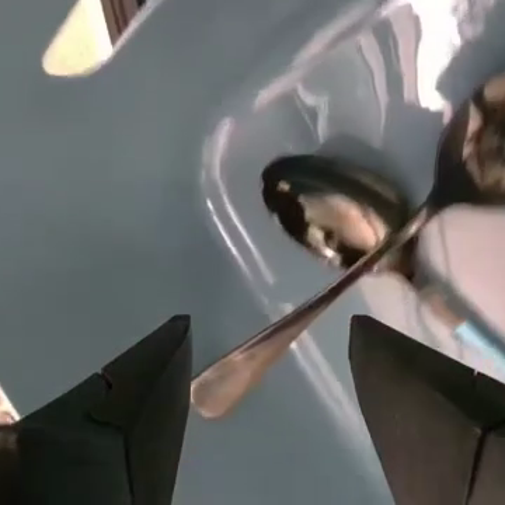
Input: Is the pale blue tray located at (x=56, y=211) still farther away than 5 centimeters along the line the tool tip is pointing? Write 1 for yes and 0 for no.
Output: 0
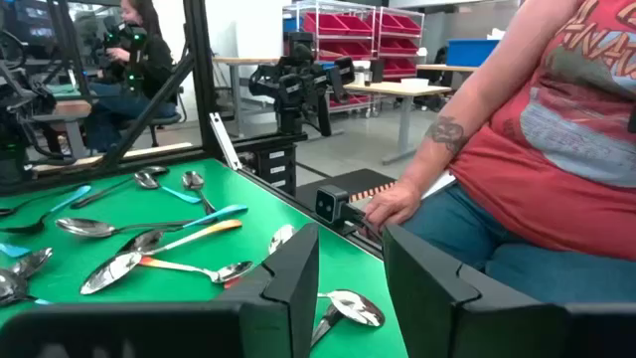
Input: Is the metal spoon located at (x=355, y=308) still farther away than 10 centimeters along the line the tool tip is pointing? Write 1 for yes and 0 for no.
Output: 1
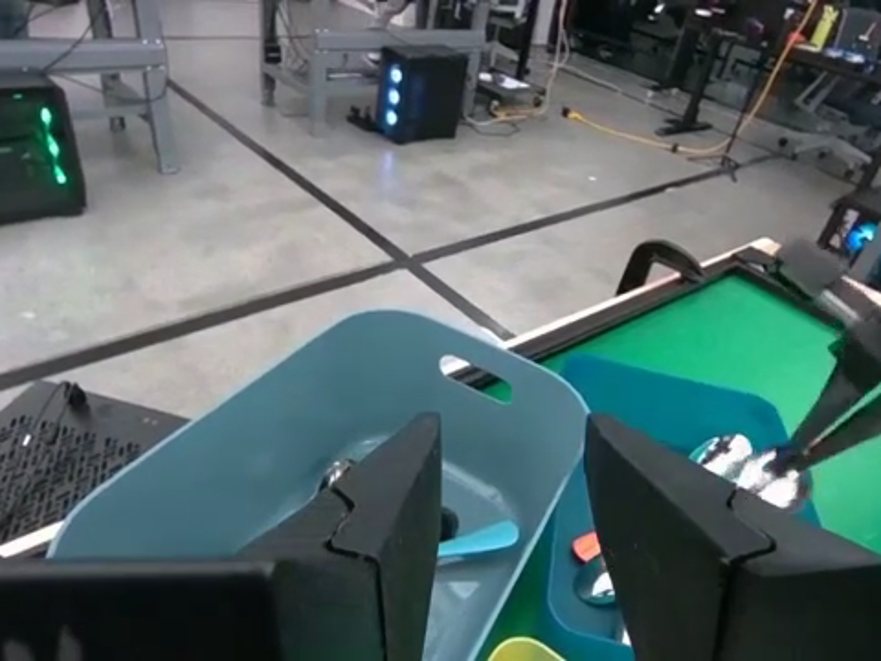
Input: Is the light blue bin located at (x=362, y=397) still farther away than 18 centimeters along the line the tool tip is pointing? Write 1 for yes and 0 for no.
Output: 1
